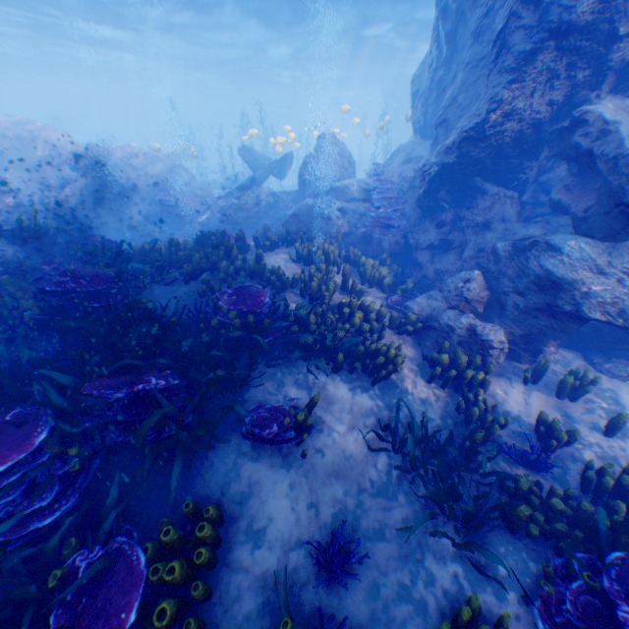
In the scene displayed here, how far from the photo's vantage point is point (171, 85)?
52.2m

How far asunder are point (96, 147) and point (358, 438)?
21.7 meters

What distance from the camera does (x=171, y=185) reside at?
1741cm

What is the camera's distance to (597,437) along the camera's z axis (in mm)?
5750

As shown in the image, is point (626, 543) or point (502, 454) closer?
point (626, 543)

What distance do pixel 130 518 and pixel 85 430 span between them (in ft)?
4.25

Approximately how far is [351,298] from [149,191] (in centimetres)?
1537

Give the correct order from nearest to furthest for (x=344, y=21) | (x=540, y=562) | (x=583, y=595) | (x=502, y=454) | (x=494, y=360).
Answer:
1. (x=583, y=595)
2. (x=540, y=562)
3. (x=502, y=454)
4. (x=494, y=360)
5. (x=344, y=21)

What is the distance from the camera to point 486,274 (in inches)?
284

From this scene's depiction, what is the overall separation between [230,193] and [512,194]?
13515 mm

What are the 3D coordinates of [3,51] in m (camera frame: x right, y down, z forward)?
(-33.04, -27.93, 33.41)

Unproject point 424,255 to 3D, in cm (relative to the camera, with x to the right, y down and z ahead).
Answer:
(325, -176, 932)

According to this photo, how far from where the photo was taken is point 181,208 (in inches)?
641

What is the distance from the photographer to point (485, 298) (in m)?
7.00

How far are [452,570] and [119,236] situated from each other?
17.6 metres

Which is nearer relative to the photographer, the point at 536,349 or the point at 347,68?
the point at 536,349

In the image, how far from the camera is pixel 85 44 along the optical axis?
30484mm

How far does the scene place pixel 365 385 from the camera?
616cm

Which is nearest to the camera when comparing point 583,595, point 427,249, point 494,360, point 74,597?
point 74,597

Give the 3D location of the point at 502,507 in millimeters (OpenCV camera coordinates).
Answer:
(2660, 2730, 4445)

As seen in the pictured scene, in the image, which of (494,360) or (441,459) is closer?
(441,459)

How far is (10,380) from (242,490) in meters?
3.39

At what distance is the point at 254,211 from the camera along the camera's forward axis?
15.1 m
